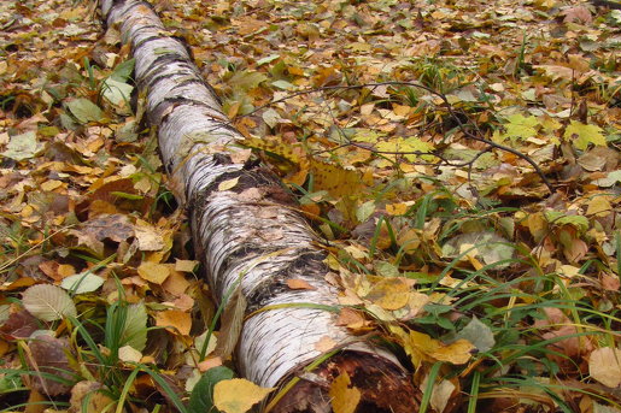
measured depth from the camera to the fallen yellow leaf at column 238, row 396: 0.75 meters
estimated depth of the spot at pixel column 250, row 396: 0.75 meters
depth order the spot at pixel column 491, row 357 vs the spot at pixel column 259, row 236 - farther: the spot at pixel column 259, row 236
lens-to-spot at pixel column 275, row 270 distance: 0.91 meters
